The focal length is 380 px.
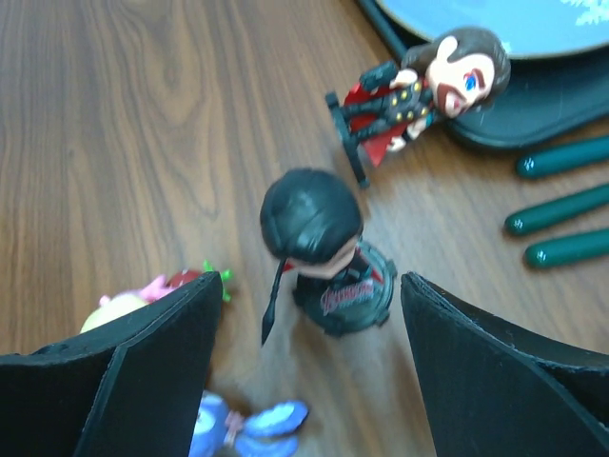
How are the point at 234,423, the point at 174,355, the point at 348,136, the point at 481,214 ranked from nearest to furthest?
1. the point at 174,355
2. the point at 234,423
3. the point at 348,136
4. the point at 481,214

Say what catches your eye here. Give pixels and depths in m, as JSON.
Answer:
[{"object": "black-haired figurine", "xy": [323, 257], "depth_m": 0.130}]

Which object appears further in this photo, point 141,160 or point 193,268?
point 141,160

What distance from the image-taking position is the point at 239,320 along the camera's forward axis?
21.5cm

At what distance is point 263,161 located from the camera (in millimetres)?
255

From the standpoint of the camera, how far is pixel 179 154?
0.881 feet

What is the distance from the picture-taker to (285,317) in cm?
21.2

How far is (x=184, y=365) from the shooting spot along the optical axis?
0.108 metres

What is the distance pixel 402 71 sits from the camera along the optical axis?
7.82 inches

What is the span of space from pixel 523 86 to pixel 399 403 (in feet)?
0.701

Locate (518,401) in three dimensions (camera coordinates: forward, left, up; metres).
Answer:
(0.063, -0.035, -0.028)

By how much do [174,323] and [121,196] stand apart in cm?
19.5

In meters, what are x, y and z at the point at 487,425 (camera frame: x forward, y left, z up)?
(0.075, -0.036, -0.039)

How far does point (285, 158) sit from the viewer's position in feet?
0.830

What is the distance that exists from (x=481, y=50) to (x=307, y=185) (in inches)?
4.83

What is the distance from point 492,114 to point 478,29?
0.215ft

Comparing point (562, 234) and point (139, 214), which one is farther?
point (139, 214)

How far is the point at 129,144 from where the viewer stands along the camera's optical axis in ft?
0.918
